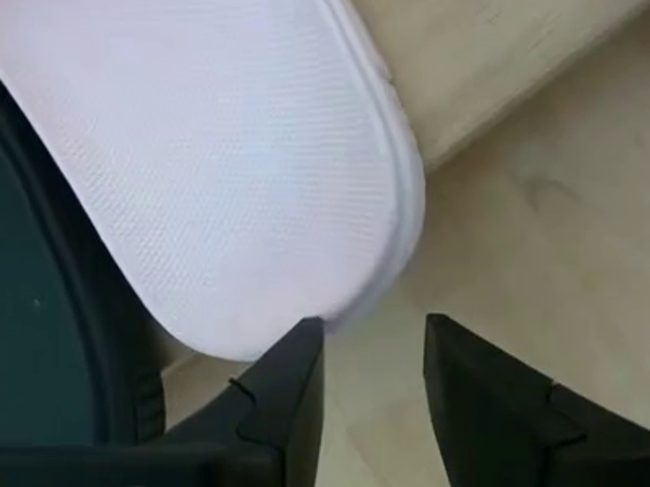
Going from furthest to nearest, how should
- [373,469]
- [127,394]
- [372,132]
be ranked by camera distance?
[373,469]
[127,394]
[372,132]

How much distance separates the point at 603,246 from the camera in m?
0.152

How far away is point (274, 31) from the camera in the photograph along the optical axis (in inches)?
4.70

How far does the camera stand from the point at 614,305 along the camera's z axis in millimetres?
152

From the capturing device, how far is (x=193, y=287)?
0.425ft

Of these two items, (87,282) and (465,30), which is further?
(87,282)

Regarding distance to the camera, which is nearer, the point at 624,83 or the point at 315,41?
the point at 315,41

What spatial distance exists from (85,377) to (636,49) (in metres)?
0.174

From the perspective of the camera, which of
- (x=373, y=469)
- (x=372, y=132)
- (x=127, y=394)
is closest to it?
(x=372, y=132)

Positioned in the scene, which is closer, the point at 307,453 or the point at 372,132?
the point at 307,453

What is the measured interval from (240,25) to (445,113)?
0.052 meters

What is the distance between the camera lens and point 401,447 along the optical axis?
0.580ft

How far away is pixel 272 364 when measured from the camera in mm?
79

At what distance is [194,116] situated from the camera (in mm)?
128

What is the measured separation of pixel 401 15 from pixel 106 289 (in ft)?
0.338

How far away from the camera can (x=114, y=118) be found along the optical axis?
0.135 metres

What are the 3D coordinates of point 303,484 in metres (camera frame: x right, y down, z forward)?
(-0.003, 0.034, 0.074)

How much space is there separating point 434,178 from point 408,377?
0.215 feet

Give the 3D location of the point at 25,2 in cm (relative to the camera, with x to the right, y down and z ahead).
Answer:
(-7.9, -6.3, 13.6)

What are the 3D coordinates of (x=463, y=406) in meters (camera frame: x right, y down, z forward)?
(0.022, 0.025, 0.082)

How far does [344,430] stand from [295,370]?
116mm

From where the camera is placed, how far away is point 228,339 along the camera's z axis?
0.126 m
